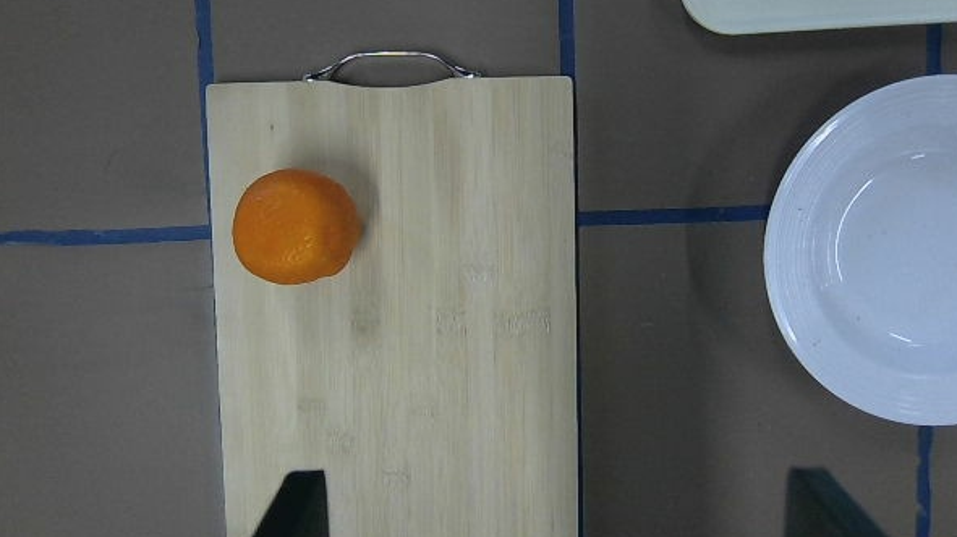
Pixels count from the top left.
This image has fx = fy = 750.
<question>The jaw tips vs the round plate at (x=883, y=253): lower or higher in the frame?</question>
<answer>Lower</answer>
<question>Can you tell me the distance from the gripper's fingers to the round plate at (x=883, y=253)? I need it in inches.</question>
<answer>16.8 in</answer>
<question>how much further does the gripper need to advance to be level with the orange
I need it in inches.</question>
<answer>11.2 in</answer>
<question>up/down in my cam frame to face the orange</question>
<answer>Up</answer>
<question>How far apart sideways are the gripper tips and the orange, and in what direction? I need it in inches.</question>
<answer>5.0 in left</answer>
